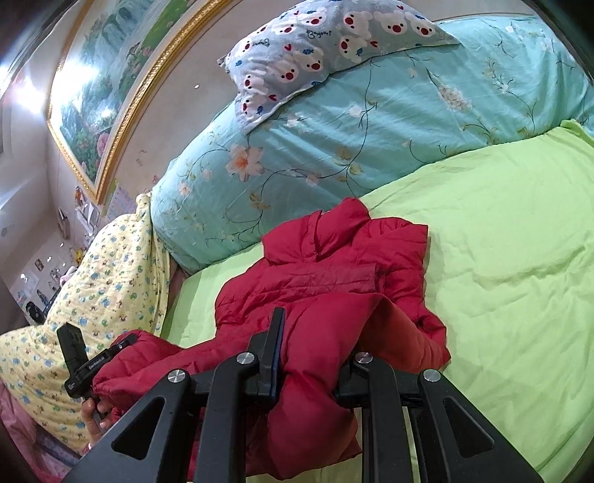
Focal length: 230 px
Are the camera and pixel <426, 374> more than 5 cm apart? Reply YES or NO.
YES

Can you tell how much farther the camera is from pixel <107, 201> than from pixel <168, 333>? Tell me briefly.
37.6 cm, approximately.

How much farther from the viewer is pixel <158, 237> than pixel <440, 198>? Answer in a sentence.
My estimate is 42.3 cm.

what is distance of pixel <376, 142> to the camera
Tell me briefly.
44.3 cm.

